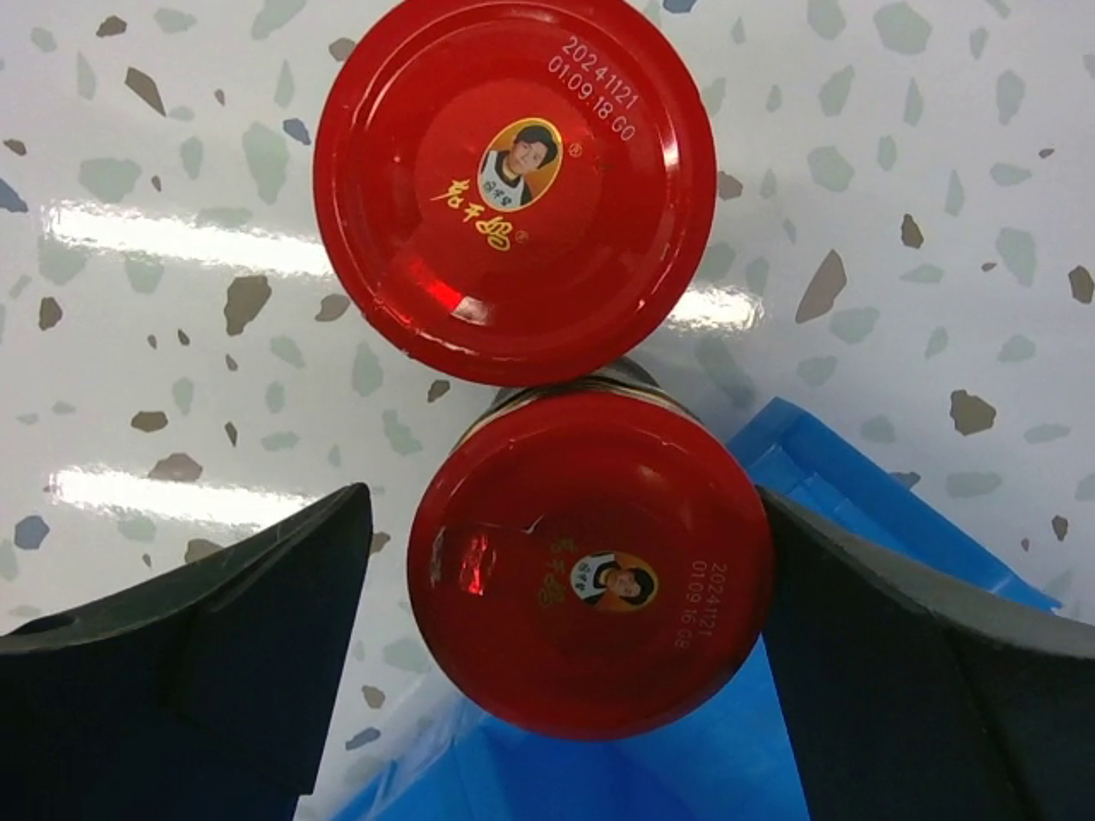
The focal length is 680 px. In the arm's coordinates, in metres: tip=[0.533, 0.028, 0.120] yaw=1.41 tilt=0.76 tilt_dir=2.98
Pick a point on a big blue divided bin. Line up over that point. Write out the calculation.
Big blue divided bin: at (721, 765)
Spot straight below the gripper: (554, 501)
Offset right in the picture: about 0.066 m
Offset up in the picture: about -0.135 m
Picture right, in the arm's axes = (cos(yaw), sin(yaw)) = (cos(1.41), sin(1.41)) = (0.160, 0.987)
Picture up, in the arm's axes = (-sin(yaw), cos(yaw)) = (-0.987, 0.160)
Move = offset right * picture right + offset up * picture up = 0.066 * (0.160, 0.987) + (-0.135) * (-0.987, 0.160) = (0.144, 0.044) m
Target = tip + move = (0.533, 0.028) + (0.144, 0.044) = (0.677, 0.072) m
Distance to move = sqrt(0.144^2 + 0.044^2) = 0.151 m
Already lined up (within 0.02 m)? 0.151 >= 0.02, so no
